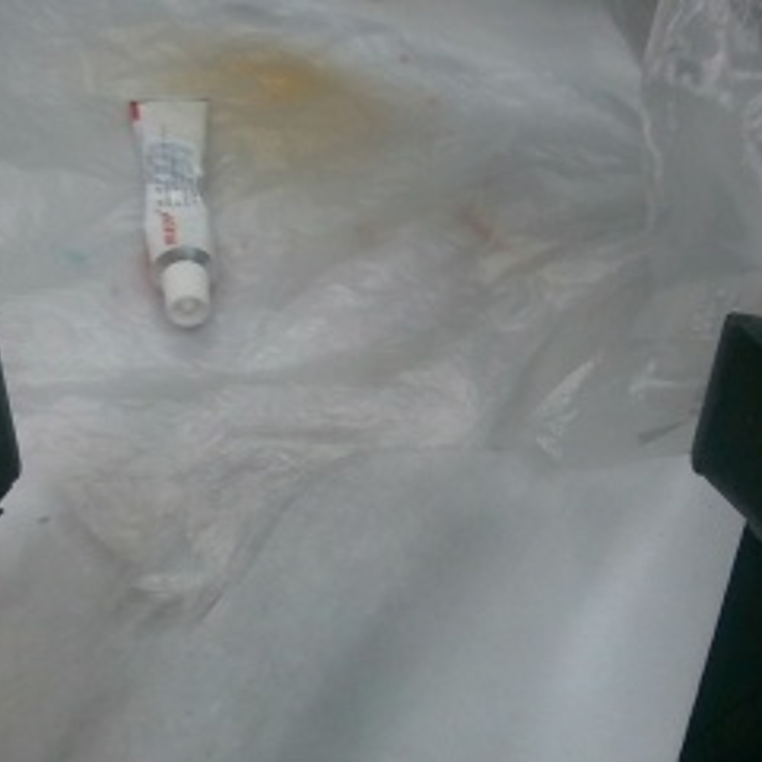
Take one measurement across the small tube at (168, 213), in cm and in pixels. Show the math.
True size ≈ 2.2 cm
Edges: (143, 214), (207, 213)
Apparent size = sqrt((207 - 143)^2 + (214 - 213)^2) = 64 px
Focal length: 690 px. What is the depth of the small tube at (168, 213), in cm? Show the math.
Distance from the camera = focal length * true size / apparent size = 690 * 2.2 / 64 = 23.7 cm
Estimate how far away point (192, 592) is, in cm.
17.1
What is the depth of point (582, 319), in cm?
24.0
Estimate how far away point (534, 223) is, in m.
0.269
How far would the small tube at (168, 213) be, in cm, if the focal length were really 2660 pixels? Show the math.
Distance from the camera = focal length * true size / apparent size = 2660 * 2.2 / 64 = 91.4 cm
